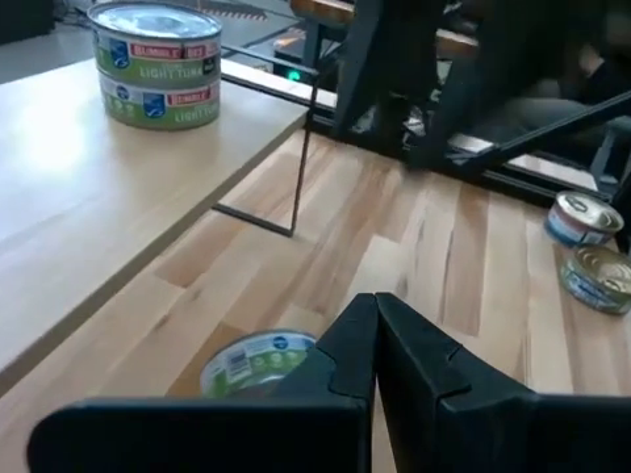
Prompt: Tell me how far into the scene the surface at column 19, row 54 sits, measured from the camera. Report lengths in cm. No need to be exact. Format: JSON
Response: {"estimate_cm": 281}

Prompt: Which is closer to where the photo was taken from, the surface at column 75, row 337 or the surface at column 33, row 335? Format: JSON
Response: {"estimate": "surface at column 33, row 335"}

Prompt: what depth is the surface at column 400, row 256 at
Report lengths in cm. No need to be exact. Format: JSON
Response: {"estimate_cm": 47}

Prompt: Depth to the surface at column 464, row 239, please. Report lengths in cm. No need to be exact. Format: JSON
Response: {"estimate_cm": 52}

